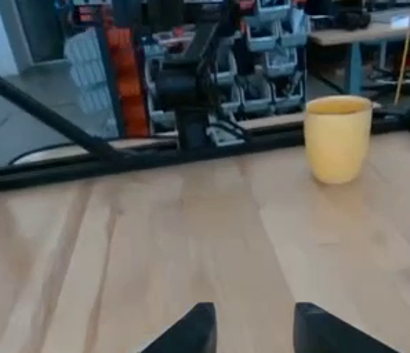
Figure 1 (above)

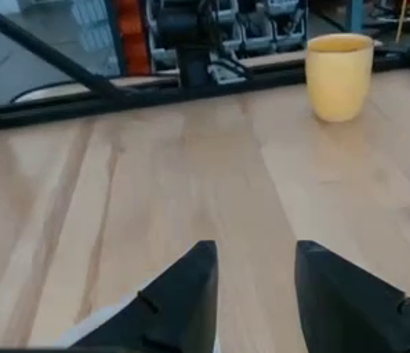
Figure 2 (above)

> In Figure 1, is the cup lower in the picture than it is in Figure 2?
yes
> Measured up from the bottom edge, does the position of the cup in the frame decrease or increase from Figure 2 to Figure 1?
decrease
